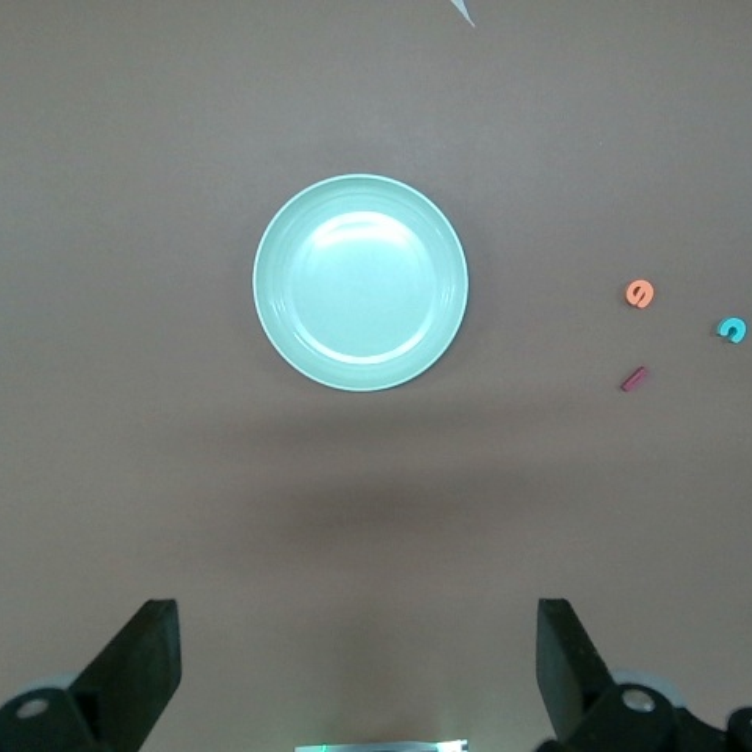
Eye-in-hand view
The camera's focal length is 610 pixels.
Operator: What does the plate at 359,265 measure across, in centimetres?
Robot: My estimate is 19.8 cm.
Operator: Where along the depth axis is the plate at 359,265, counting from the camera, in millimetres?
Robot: Around 572 mm.
